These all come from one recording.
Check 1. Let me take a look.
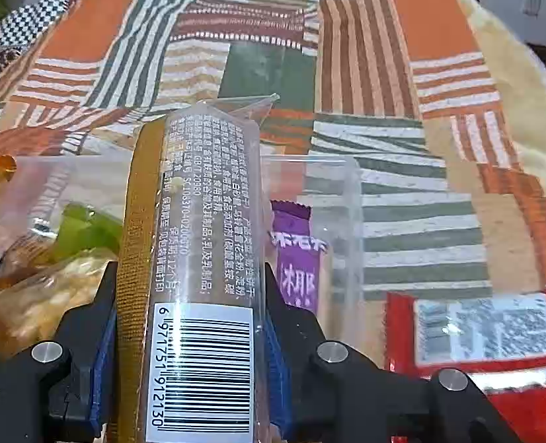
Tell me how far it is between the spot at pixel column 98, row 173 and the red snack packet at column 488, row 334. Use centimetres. 30.4
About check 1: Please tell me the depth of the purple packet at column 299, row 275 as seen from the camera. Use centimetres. 16.9
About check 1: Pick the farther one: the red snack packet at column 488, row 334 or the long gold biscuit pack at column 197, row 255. red snack packet
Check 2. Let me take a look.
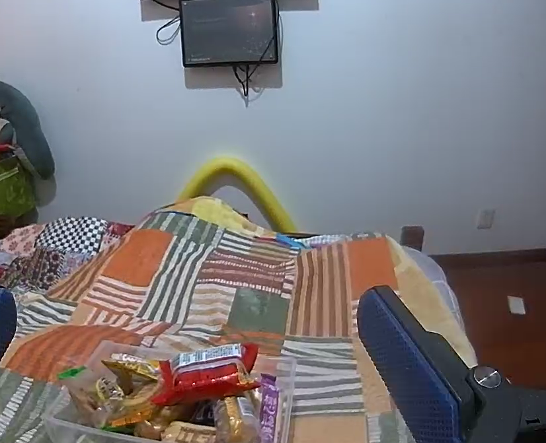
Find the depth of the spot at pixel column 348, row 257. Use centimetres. 90.8
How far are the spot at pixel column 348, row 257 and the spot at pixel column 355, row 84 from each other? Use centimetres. 99.1
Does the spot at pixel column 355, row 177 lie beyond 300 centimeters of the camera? No.
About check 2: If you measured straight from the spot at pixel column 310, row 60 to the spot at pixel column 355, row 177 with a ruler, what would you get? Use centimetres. 54.1
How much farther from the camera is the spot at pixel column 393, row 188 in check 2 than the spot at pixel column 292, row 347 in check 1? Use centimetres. 171.8
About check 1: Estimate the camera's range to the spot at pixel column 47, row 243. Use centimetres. 21.7
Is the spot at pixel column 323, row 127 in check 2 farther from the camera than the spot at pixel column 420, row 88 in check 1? Yes.
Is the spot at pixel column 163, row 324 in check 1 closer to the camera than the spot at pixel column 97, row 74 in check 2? Yes.
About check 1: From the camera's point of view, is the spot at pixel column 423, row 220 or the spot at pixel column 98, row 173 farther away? spot at pixel column 98, row 173
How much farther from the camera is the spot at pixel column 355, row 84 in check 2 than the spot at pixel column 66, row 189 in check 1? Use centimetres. 133.2
